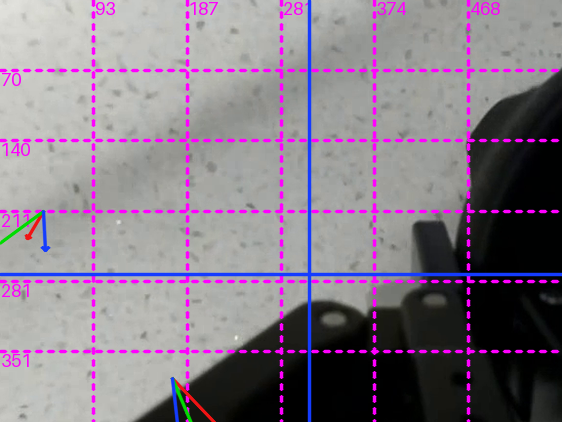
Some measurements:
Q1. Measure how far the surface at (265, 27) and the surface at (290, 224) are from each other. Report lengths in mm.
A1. 60

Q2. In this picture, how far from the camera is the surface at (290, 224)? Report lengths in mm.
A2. 225

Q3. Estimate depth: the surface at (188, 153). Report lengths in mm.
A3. 220

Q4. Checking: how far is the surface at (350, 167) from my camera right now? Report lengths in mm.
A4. 219

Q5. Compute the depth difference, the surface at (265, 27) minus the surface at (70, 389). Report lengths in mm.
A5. -35

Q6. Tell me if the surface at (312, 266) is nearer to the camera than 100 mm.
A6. No.

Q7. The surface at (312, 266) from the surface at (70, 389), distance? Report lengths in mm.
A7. 91

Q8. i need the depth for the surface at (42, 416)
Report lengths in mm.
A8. 247

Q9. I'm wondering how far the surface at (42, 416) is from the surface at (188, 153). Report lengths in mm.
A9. 104

